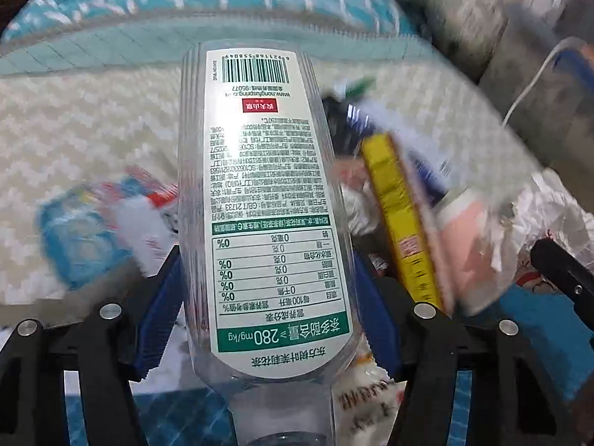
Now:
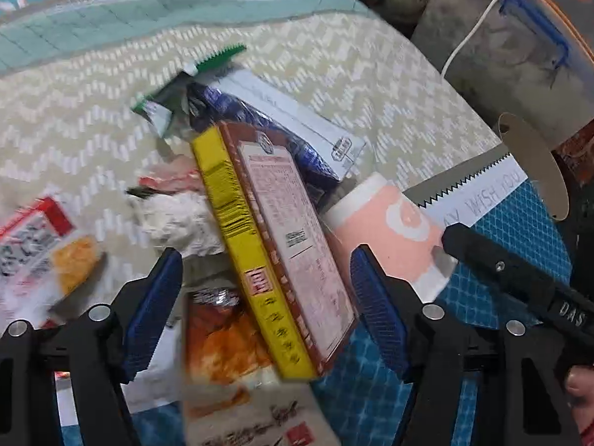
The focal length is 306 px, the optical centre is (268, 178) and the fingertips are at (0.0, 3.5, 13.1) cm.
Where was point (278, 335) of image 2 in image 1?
[418, 289]
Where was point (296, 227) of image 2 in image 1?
[426, 217]
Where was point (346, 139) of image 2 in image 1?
[449, 164]
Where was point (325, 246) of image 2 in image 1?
[437, 237]
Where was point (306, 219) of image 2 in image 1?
[427, 215]
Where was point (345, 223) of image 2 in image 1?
[449, 223]
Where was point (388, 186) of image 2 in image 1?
[477, 201]
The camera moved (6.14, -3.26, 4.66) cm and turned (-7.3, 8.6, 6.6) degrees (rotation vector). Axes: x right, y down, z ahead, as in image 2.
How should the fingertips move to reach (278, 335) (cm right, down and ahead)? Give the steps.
Same point in image 1: (418, 289)
Lens distortion: significant, but it mostly cancels in the depth
With the camera's turn undone = (418, 289) rotated by (7.3, -8.6, -6.6) degrees = (369, 228)
Parallax in y = 228 - 335 = -107 px
Pixels from centre = 228 - 178 = 50 px
Depth = (focal length × move down - pixels from centre × move ahead) / parallax = (306 × (-3.26) - 50 × 4.66) / (-107) = (-997.56 - 233) / (-107) = -1230.56 / (-107) = 11.5 cm
Right of the camera ≈ 0.4 cm
Down from the camera ≈ 6.5 cm
From the fingertips = (right, down, depth) - fingertips = (0.4, 6.5, 11.5) - (0.0, 3.5, 13.1) = (0.4, 3.0, -1.6) cm
Between the fingers? no
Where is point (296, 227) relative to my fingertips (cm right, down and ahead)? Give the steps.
Same point in image 1: (426, 217)
Lens distortion: too large to triangulate
Depth ≈ 13.6 cm
Right of the camera = (x - centre x) × depth / focal length = (296 - 268) × 13.6 / 306 = 1.2 cm
Down from the camera = (y - centre y) × depth / focal length = (227 - 178) × 13.6 / 306 = 2.2 cm
From the fingertips = (right, down, depth) - fingertips = (1.2, 2.2, 13.6) - (0.0, 3.5, 13.1) = (1.2, -1.3, 0.5) cm
Between the fingers? maybe
